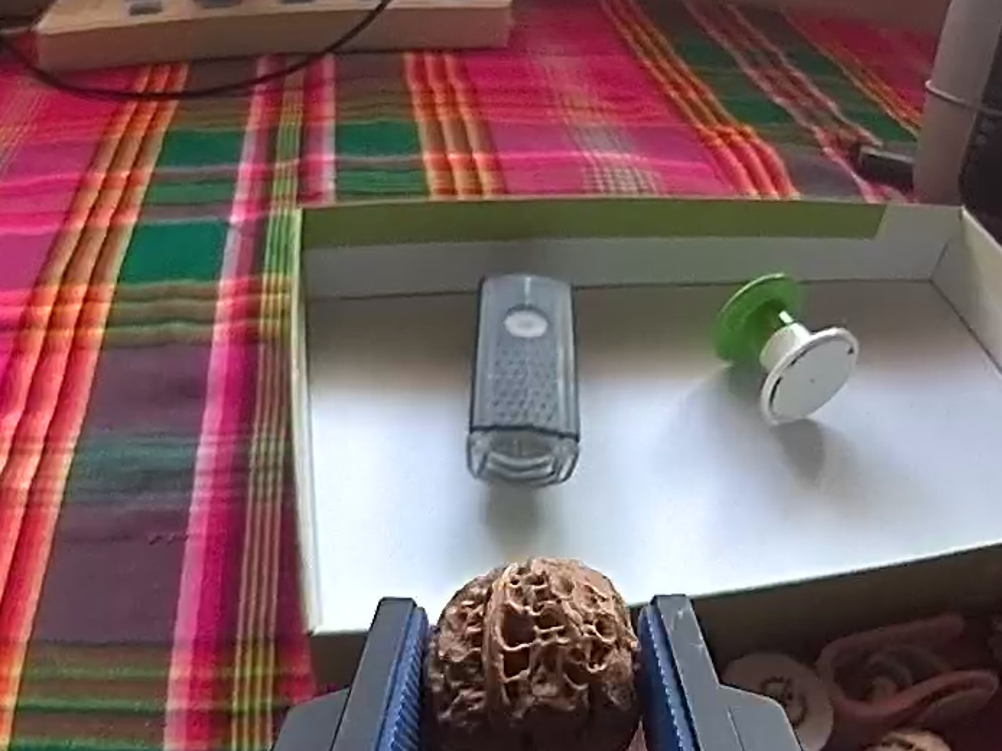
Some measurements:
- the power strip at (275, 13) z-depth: 40.4 cm
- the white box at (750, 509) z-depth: 22.8 cm
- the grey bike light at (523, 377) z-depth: 22.4 cm
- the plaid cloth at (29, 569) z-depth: 19.0 cm
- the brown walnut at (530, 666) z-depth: 10.0 cm
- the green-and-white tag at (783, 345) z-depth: 24.4 cm
